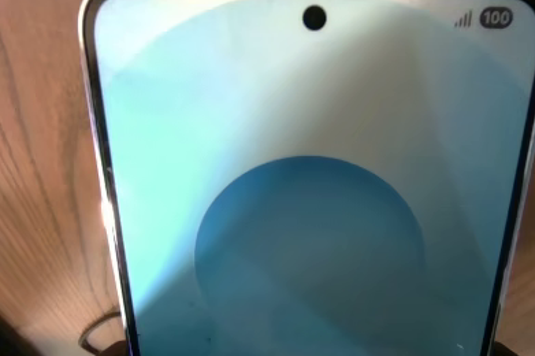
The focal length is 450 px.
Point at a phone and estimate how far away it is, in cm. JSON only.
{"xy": [315, 107], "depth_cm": 7.2}
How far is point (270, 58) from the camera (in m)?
0.069
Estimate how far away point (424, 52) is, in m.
0.068
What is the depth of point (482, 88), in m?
0.070
